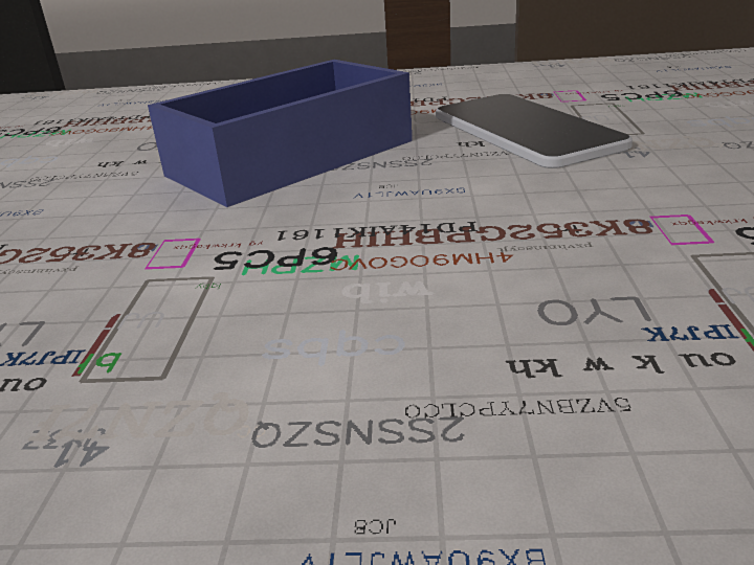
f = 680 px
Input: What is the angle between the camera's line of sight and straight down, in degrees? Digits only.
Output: 61
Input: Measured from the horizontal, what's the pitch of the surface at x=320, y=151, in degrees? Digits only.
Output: 90
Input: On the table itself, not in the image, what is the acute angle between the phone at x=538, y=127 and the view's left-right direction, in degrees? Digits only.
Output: 65
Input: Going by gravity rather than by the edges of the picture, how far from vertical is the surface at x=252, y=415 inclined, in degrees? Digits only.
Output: 90
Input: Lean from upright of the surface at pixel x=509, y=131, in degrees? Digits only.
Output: 90
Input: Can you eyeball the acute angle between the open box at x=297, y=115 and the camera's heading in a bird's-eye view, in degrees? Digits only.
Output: 51
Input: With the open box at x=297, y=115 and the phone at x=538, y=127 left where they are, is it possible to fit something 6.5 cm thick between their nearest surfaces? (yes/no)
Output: No.
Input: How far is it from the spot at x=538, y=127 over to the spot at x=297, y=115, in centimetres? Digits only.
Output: 17.9
